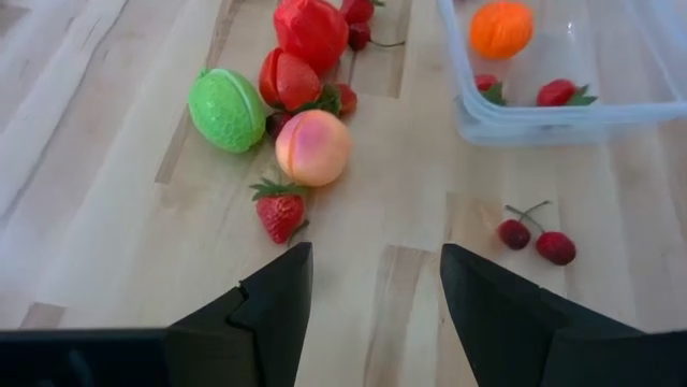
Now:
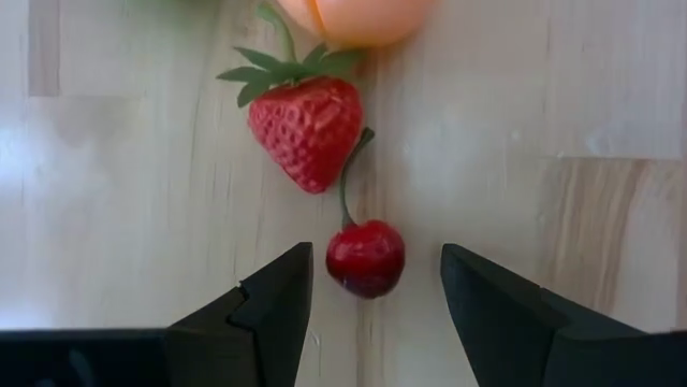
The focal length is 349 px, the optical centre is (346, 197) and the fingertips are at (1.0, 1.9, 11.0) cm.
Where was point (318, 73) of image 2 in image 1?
[289, 191]
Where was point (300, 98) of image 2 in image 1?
[279, 198]
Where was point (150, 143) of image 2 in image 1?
[205, 211]
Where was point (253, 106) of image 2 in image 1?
[261, 199]
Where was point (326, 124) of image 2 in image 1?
[287, 209]
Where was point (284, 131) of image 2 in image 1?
[270, 209]
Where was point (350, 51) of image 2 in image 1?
[304, 186]
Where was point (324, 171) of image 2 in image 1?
[283, 231]
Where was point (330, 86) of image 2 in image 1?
[292, 198]
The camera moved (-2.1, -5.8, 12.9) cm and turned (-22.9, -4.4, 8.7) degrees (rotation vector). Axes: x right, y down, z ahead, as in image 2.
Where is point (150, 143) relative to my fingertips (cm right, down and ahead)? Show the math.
In image 1: (205, 211)
Lens distortion: small
Corrected for the turn = (205, 211) rotated by (22.9, 4.4, -8.7) degrees = (222, 89)
Disparity in x = 222 − 150 = 72 px
Pixels from centre = 222 − 346 = -124 px
Depth = (focal length × move right − pixels from centre × move ahead) ÷ disparity = (349 × (-2.1) − (-124) × 12.9) ÷ 72 = (-732.9 − (-1599.6)) ÷ 72 = 866.7 ÷ 72 = 12.0 cm
Right of the camera = (x − centre x) × depth ÷ focal length = (150 − 346) × 12.0 ÷ 349 = -6.7 cm
Down from the camera = (y − centre y) × depth ÷ focal length = (143 − 197) × 12.0 ÷ 349 = -1.9 cm
Offset = (right, down, depth) − fingertips = (-6.7, -1.9, 12.0) − (1.0, 1.9, 11.0) = (-7.7, -3.8, 1.0) cm
Between the fingers? no
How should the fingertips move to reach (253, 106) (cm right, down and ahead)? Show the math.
In image 1: (261, 199)
Lens distortion: too large to triangulate
Depth by eye ≈ 9.7 cm
Right of the camera = (x − centre x) × depth ÷ focal length = (253 − 346) × 9.7 ÷ 349 = -2.6 cm
Down from the camera = (y − centre y) × depth ÷ focal length = (106 − 197) × 9.7 ÷ 349 = -2.5 cm
Offset = (right, down, depth) − fingertips = (-2.6, -2.5, 9.7) − (1.0, 1.9, 11.0) = (-3.6, -4.4, -1.3) cm
Between the fingers? no
